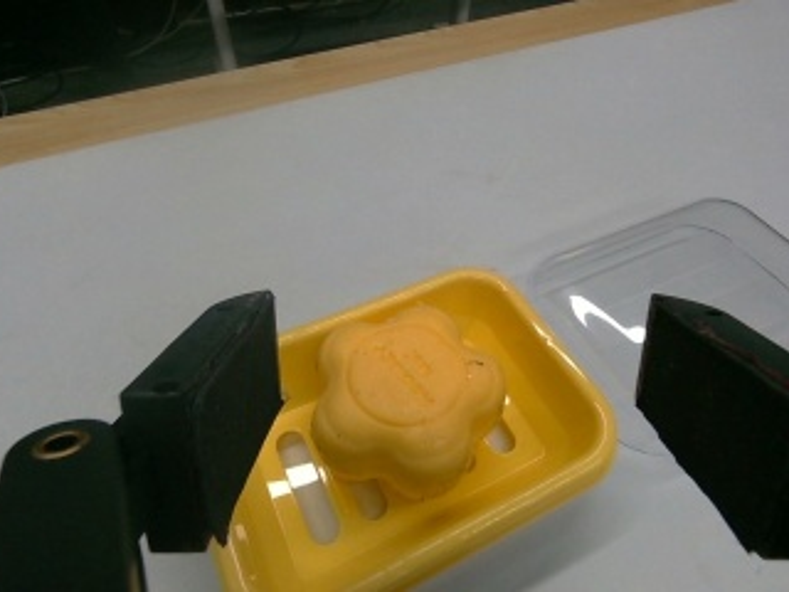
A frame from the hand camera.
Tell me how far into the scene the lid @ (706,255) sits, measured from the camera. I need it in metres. About 0.273 metres.
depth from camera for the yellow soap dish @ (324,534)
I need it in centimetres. About 17.7 centimetres.
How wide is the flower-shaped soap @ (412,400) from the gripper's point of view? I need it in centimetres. About 5.6 centimetres.
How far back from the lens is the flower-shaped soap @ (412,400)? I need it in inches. About 6.5 inches.
